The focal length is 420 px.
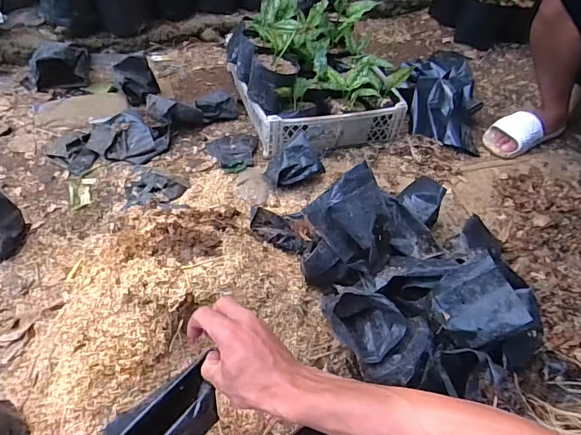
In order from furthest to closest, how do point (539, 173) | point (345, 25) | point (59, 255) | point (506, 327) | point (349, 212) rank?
point (345, 25), point (539, 173), point (59, 255), point (349, 212), point (506, 327)

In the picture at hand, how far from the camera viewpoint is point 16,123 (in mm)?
1142

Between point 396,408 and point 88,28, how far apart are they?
139.9 centimetres

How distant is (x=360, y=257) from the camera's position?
72.9 centimetres

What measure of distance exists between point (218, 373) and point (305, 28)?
1.07 metres

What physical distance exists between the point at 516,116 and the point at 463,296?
76.7 centimetres

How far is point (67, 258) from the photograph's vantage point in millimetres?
863

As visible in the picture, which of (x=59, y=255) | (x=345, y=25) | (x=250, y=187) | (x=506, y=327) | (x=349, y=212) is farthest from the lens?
(x=345, y=25)

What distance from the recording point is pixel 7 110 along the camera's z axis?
1.17 metres

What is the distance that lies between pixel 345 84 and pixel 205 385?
824 millimetres

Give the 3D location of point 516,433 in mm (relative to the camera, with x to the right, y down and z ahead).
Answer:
(163, 155, 310)

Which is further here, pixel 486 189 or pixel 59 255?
pixel 486 189

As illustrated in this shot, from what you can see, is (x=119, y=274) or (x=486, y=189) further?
(x=486, y=189)

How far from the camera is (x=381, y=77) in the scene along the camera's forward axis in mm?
1168

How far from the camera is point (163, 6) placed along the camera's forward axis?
1.36 metres

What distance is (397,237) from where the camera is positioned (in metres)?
0.77

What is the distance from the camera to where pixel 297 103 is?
1069mm

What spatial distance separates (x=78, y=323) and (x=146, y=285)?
4.72 inches

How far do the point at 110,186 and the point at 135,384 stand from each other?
0.51 metres

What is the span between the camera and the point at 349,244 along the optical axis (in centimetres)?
72.7

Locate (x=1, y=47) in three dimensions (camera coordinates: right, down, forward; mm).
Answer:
(-865, -509, 1252)

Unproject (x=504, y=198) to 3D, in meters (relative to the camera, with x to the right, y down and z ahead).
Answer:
(0.524, -0.048, 1.022)

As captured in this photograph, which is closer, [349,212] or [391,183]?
[349,212]
